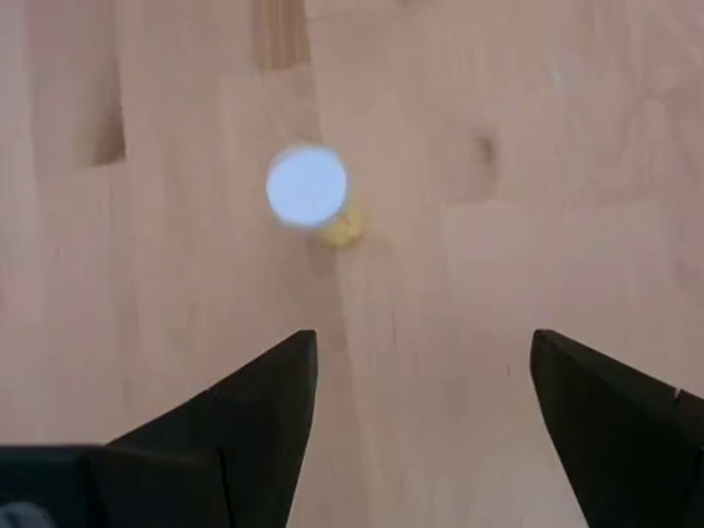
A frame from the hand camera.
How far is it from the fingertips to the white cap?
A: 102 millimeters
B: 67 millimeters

B

